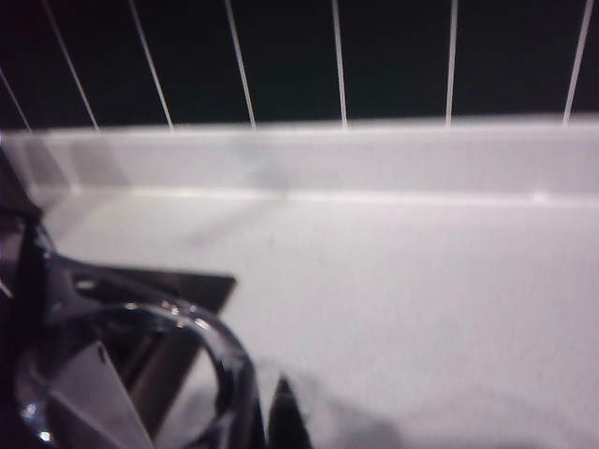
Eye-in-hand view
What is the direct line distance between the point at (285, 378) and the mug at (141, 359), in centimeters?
8.2
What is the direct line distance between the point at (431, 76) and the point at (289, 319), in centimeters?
19.4
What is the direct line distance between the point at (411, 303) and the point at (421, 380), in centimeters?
5.1
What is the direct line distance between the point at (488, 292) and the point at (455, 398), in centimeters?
7.6
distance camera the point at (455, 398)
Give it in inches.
7.9
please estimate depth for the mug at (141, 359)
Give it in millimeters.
236
